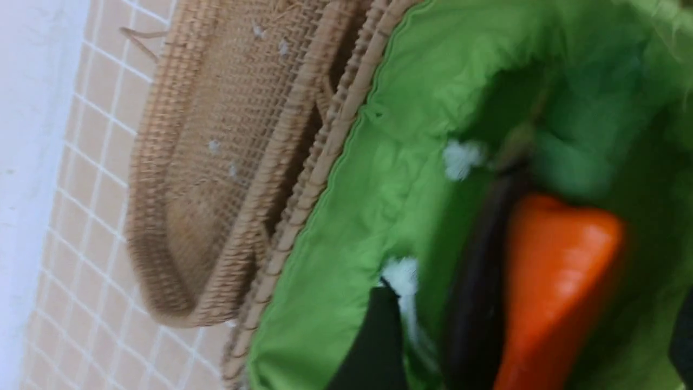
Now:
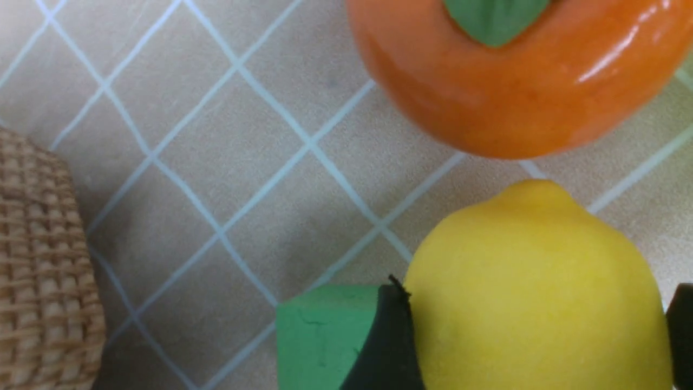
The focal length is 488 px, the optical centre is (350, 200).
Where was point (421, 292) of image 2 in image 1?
moved
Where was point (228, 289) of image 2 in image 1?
out of view
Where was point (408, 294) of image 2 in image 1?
on the gripper
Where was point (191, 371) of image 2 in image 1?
out of view
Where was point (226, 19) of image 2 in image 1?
out of view
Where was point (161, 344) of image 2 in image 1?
out of view
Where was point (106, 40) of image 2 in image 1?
out of view
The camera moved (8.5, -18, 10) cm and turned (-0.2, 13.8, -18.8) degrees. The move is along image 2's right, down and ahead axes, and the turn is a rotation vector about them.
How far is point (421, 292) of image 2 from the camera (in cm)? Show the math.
Same point in image 1: it moved, so can't triangulate
Estimated depth ≈ 10.8 cm
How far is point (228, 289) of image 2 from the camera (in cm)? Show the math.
Same point in image 1: out of view, so can't triangulate
Estimated depth ≈ 18.2 cm
